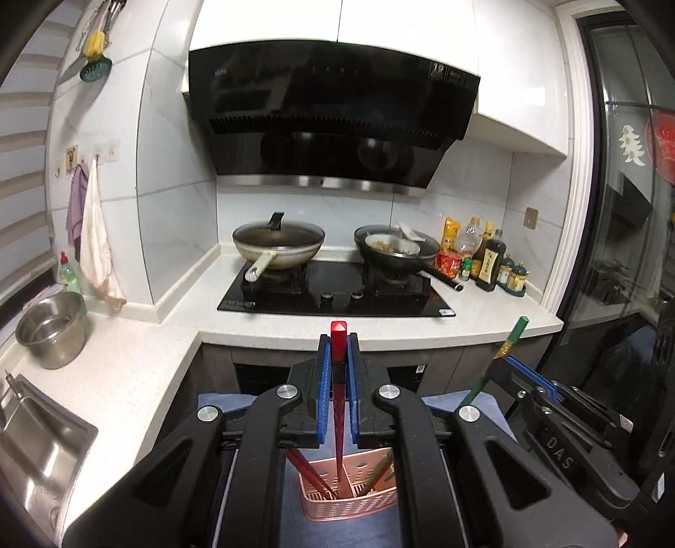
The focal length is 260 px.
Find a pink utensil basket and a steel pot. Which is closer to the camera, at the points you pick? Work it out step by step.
Pink utensil basket: at (359, 465), depth ≈ 30.3 cm
Steel pot: at (275, 244), depth ≈ 78.1 cm
Depths: 30.3 < 78.1
Closer to the camera: pink utensil basket
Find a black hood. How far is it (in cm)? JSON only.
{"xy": [315, 109], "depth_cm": 65.8}
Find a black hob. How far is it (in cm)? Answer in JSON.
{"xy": [319, 276], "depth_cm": 99.3}
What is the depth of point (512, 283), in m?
0.99
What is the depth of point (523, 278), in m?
0.96
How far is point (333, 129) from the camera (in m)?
0.81
